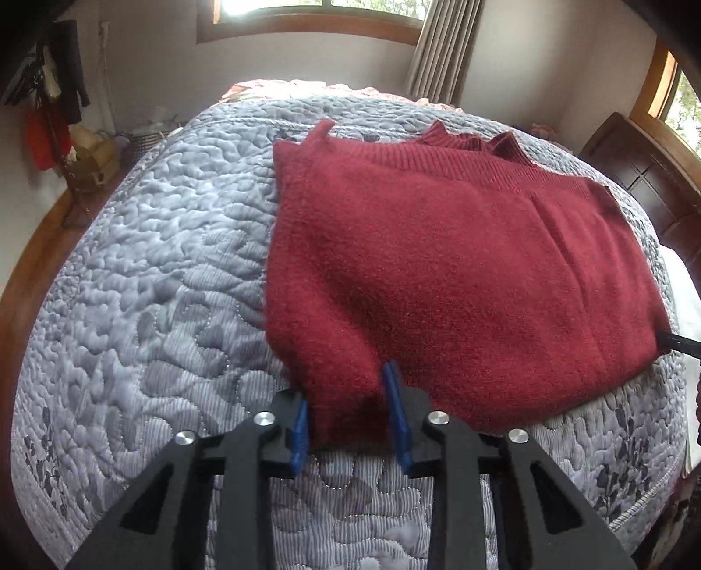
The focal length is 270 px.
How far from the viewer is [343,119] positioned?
0.977 ft

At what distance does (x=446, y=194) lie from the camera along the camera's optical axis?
0.676ft

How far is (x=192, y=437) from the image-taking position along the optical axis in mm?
64

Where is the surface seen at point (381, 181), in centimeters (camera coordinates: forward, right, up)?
(19.6, 2.5, 9.2)

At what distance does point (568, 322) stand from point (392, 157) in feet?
0.687

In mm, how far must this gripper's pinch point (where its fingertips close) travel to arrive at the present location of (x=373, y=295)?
38

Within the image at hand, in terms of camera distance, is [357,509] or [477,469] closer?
[477,469]

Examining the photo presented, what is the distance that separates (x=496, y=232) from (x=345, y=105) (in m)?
0.296

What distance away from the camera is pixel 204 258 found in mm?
149

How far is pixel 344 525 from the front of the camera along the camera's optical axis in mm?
93

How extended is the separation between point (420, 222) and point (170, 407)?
0.184m

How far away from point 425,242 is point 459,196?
8.3cm

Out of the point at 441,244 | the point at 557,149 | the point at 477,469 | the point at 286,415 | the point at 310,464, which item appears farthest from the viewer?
the point at 557,149

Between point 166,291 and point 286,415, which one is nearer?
point 286,415

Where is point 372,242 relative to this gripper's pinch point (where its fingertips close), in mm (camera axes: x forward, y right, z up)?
(19, 13, 67)

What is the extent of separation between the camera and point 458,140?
0.278 metres

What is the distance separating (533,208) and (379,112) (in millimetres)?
251

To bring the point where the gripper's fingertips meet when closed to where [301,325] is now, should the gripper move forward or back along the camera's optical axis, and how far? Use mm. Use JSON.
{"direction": "back", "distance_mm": 21}

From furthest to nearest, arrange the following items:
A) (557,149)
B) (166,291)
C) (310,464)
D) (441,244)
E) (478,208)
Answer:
(557,149), (478,208), (441,244), (166,291), (310,464)

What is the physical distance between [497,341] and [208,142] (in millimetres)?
335

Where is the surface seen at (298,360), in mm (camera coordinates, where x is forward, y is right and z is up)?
(105, -21, -24)

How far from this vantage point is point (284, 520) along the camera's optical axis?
87mm

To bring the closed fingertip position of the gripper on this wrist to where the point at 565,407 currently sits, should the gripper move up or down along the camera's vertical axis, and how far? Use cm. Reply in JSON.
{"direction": "down", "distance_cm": 3.7}

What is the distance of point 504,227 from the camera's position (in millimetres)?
195

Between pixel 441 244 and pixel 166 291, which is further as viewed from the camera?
pixel 441 244

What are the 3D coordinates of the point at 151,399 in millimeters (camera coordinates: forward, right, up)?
(96, -94, -47)

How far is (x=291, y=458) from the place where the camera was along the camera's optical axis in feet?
0.217
